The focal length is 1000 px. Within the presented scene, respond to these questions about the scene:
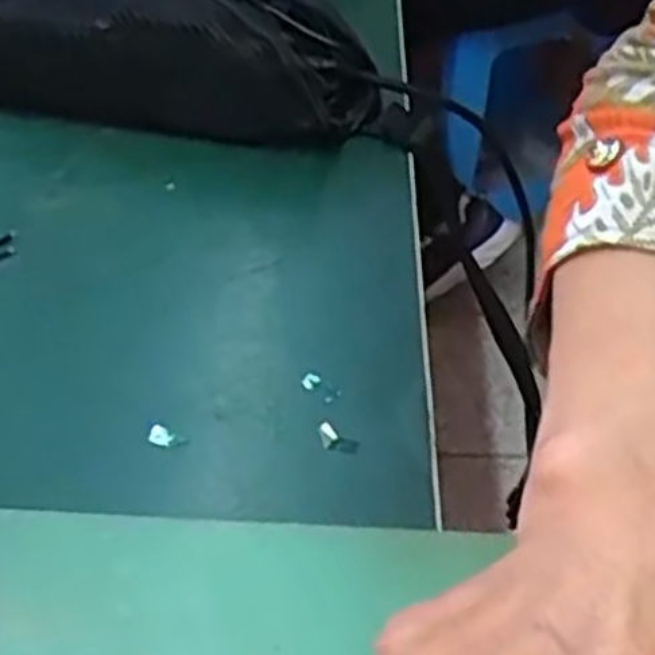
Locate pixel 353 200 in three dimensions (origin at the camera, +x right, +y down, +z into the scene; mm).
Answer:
(13, -62, 490)

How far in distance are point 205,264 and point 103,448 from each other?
11.0 centimetres

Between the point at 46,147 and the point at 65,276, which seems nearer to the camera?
the point at 65,276

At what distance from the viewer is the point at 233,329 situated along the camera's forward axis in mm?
408

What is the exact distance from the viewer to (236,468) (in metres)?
0.36

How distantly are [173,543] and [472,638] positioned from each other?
13.5 centimetres

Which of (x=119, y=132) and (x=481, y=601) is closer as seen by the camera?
(x=481, y=601)

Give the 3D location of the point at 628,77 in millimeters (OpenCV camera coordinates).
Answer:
(106, -88, 359)

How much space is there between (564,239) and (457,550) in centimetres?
10.7

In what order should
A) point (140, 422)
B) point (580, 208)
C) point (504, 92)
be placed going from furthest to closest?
1. point (504, 92)
2. point (140, 422)
3. point (580, 208)

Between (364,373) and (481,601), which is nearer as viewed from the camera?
(481,601)

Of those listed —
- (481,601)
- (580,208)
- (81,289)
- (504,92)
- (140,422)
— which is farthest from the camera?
(504,92)

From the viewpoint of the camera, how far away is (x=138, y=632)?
298 millimetres

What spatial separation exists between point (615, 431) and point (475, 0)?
3.357 feet

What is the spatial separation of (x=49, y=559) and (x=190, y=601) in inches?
1.93

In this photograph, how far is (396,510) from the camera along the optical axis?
33.8 cm

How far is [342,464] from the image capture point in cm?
35.9

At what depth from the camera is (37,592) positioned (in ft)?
1.01

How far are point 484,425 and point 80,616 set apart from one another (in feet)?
3.77

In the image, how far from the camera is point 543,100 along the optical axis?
1490 mm

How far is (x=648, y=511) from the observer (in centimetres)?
24.3

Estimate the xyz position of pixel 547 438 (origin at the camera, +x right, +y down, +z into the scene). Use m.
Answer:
(0.060, 0.030, 0.271)

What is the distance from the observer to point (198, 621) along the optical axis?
30.2cm
